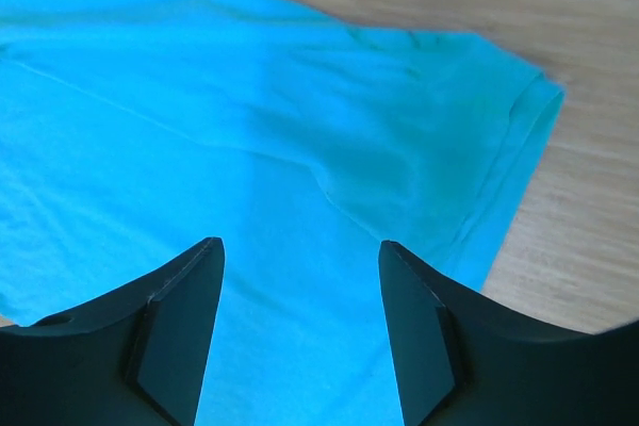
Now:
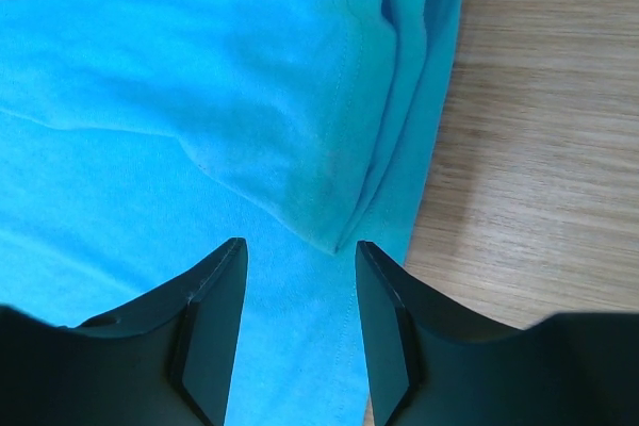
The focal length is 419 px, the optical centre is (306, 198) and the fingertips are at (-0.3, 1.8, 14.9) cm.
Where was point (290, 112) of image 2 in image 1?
[412, 165]
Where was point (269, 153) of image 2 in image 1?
[388, 193]
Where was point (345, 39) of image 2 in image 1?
[471, 123]
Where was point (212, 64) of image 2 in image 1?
[358, 117]
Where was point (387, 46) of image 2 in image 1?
[501, 135]
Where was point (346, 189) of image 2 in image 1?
[446, 229]
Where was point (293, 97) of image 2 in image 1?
[418, 155]
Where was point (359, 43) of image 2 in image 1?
[481, 128]
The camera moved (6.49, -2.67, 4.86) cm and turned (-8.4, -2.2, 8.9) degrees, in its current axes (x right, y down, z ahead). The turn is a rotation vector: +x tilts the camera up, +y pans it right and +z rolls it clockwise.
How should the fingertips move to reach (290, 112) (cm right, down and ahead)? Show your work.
In image 1: (412, 165)
Lens distortion: small
With the camera's turn undone = (412, 165) rotated by (8.4, 2.2, -8.9) degrees = (421, 83)
Parallax in x = 421 - 290 = 131 px
Pixels from centre = 421 - 306 = 115 px
Depth = (focal length * move right - pixels from centre * move ahead) / parallax = (419 * 6.49 - 115 * 4.86) / 131 = (2719.31 - 558.9) / 131 = 2160.41 / 131 = 16.5 cm
Right of the camera = (x - centre x) * depth / focal length = (290 - 306) * 16.5 / 419 = -0.6 cm
Down from the camera = (y - centre y) * depth / focal length = (112 - 198) * 16.5 / 419 = -3.4 cm
Offset = (right, down, depth) - fingertips = (-0.6, -3.4, 16.5) - (-0.3, 1.8, 14.9) = (-0.3, -5.2, 1.6) cm
Between the fingers? no
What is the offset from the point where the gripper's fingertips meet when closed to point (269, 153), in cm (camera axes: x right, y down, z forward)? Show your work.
In image 1: (388, 193)
Lens distortion: small
With the camera's turn undone = (388, 193) rotated by (8.4, 2.2, -8.9) degrees = (400, 117)
Parallax in x = 400 - 269 = 131 px
Pixels from centre = 400 - 306 = 94 px
Depth = (focal length * move right - pixels from centre * move ahead) / parallax = (419 * 6.49 - 94 * 4.86) / 131 = (2719.31 - 456.84) / 131 = 2262.47 / 131 = 17.3 cm
Right of the camera = (x - centre x) * depth / focal length = (269 - 306) * 17.3 / 419 = -1.5 cm
Down from the camera = (y - centre y) * depth / focal length = (153 - 198) * 17.3 / 419 = -1.9 cm
Offset = (right, down, depth) - fingertips = (-1.5, -1.9, 17.3) - (-0.3, 1.8, 14.9) = (-1.2, -3.7, 2.4) cm
Between the fingers? no
